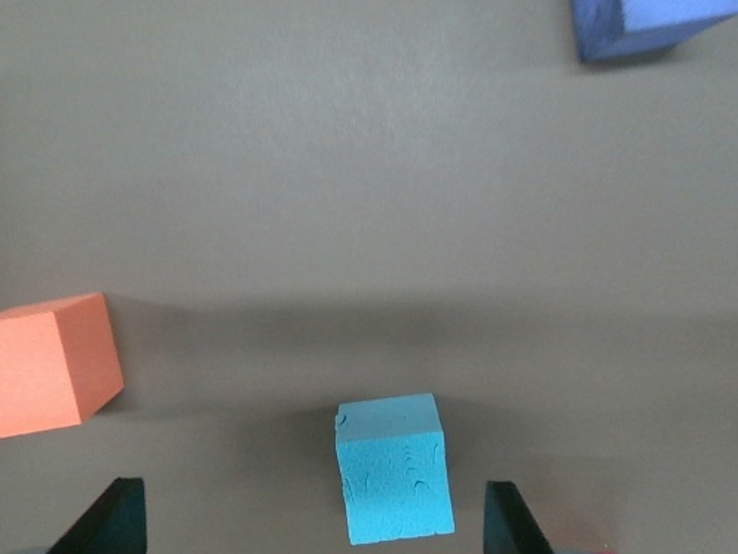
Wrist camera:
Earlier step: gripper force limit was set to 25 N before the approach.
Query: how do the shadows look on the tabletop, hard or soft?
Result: mostly soft and diffuse
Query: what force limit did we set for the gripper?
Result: 25 N
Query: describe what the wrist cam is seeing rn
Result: A plain grey surface with an orange block at the left edge, a light blue block near the bottom between two dark gripper fingers, and a darker blue block cut off at the top right.
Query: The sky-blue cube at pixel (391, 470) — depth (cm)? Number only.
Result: 30.4
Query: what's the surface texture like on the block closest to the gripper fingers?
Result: small dents and curved nicks
